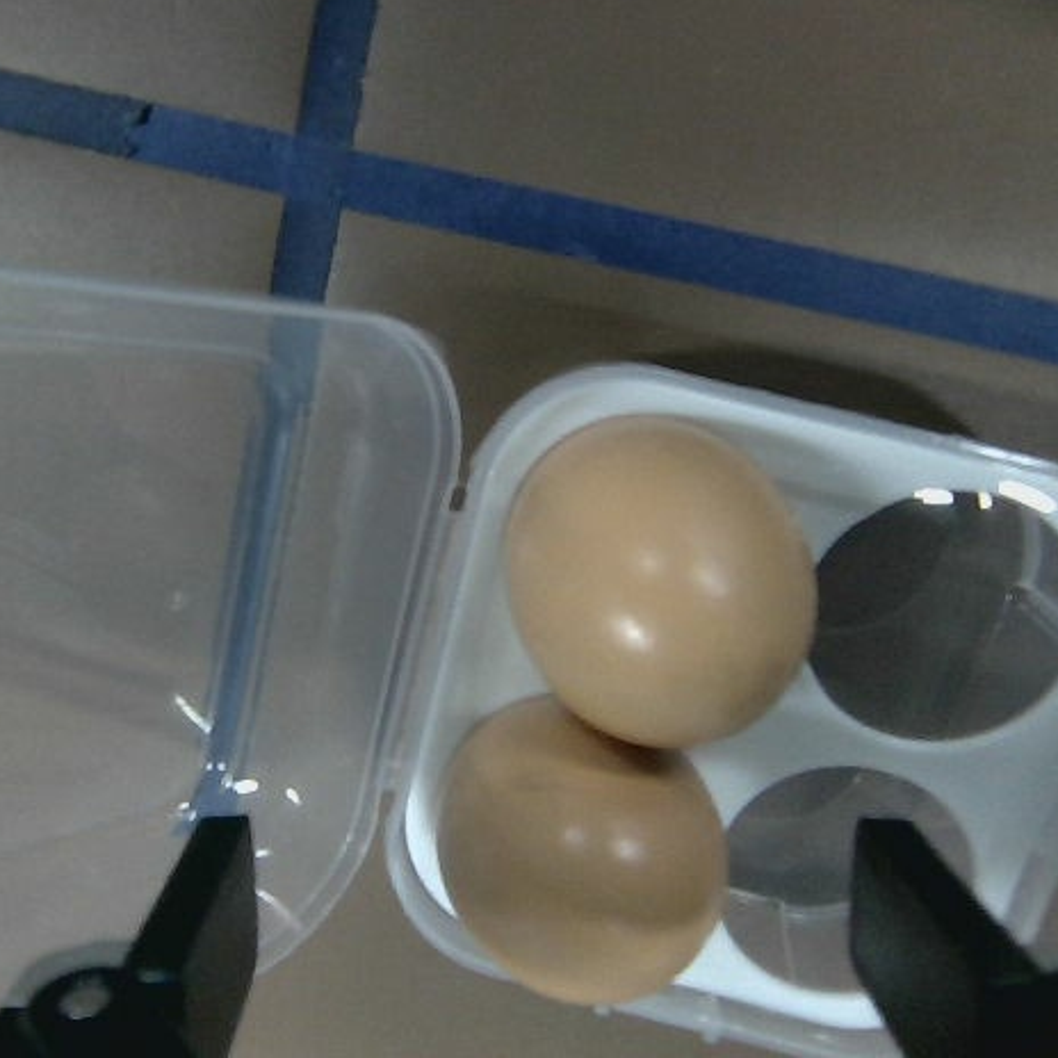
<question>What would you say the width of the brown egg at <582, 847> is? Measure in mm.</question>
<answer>42 millimeters</answer>
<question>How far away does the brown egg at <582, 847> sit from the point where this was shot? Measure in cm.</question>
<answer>14.4 centimeters</answer>
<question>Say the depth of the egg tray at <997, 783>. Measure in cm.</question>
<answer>16.5 centimeters</answer>
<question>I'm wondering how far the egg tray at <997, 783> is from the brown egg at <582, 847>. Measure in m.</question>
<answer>0.071 meters</answer>
